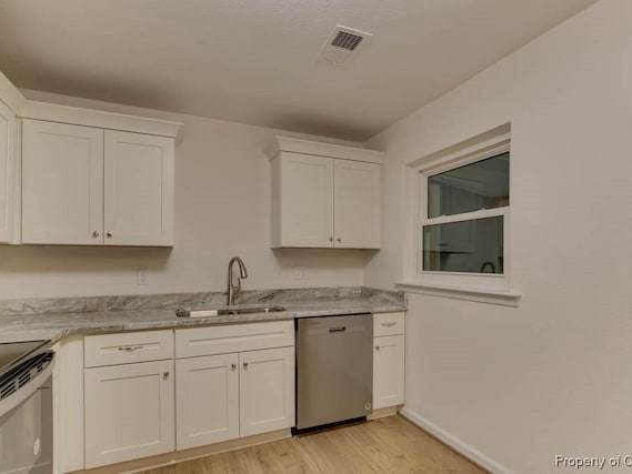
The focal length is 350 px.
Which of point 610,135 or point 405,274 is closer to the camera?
point 610,135

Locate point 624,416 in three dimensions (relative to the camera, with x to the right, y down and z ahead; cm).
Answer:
(130, 75, 145)

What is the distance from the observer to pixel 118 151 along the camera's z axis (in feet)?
7.52

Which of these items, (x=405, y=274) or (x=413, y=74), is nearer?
(x=413, y=74)

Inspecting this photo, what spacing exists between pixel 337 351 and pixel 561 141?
6.15 ft

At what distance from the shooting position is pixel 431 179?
2827 mm

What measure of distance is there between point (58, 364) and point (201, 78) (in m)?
1.84

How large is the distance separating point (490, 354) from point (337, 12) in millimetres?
2030

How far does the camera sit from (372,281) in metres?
3.26

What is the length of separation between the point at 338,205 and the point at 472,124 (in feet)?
3.92

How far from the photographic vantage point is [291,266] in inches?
123

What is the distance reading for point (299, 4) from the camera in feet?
5.20

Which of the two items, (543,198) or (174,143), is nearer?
(543,198)

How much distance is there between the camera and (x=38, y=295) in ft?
7.64

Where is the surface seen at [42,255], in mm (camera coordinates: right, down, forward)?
(-1849, 128, 2357)

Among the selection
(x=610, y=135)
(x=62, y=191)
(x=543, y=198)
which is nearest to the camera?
(x=610, y=135)

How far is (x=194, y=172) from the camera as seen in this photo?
2808 millimetres

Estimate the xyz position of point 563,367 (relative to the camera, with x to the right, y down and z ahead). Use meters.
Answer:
(1.20, 0.64, 1.67)

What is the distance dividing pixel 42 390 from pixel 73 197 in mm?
1214

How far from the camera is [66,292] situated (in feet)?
7.86

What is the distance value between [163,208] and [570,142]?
7.91 ft

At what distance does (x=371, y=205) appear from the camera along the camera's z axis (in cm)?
310

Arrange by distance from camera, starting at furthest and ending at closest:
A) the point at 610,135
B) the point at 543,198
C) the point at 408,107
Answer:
the point at 408,107, the point at 543,198, the point at 610,135
